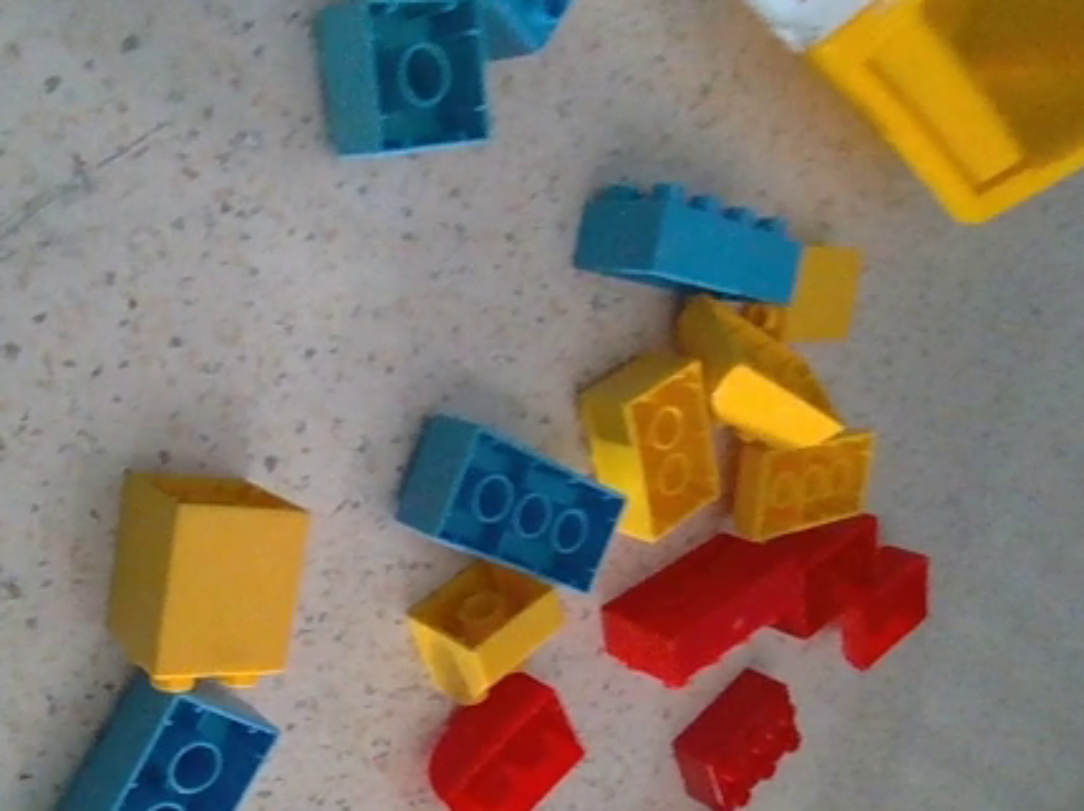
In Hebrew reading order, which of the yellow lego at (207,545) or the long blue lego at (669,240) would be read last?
the yellow lego

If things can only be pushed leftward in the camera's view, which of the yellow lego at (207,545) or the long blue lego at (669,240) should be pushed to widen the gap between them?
the yellow lego

